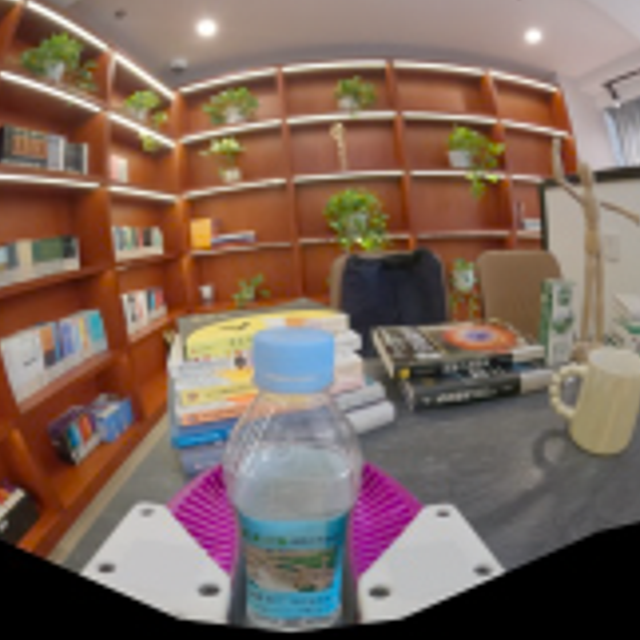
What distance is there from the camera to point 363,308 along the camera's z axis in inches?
40.93

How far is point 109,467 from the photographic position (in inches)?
50.76

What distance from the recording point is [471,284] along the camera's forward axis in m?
2.33

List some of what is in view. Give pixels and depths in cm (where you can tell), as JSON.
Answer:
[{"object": "grey table", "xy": [522, 471], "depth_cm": 25.4}, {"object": "clear plastic water bottle", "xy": [292, 490]}, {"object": "dark chair", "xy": [391, 288], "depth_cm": 104.1}, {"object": "translucent pitcher-like cup", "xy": [602, 395]}]

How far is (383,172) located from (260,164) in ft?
2.96

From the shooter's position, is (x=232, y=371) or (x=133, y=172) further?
(x=133, y=172)

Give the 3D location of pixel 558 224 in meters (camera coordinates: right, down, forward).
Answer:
(1.004, -0.388, 1.145)

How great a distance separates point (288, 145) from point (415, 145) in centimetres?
93.6

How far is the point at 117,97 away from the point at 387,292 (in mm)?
2214

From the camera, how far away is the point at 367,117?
2078mm

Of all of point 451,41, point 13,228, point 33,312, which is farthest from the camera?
point 451,41

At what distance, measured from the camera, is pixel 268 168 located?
2.37m

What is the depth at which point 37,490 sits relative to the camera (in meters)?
0.86

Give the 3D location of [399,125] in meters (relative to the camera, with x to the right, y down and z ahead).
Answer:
(0.564, -1.315, 2.052)

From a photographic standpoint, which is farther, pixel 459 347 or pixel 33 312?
pixel 33 312

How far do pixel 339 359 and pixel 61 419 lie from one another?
5.300 feet

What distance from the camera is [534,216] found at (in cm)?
234.1

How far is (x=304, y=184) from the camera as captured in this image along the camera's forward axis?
2399 millimetres
